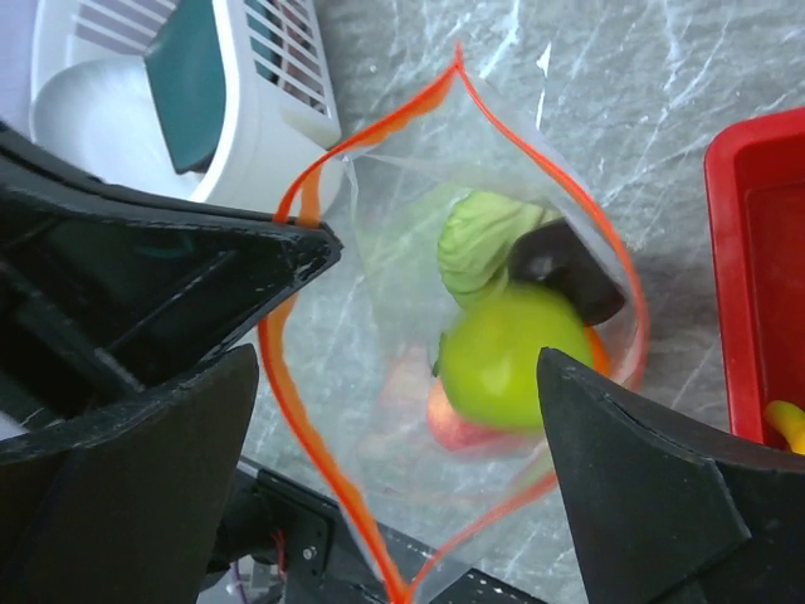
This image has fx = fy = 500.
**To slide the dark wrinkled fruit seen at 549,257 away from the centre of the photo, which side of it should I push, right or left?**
Left

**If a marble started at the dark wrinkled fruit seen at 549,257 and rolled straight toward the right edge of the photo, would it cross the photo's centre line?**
No

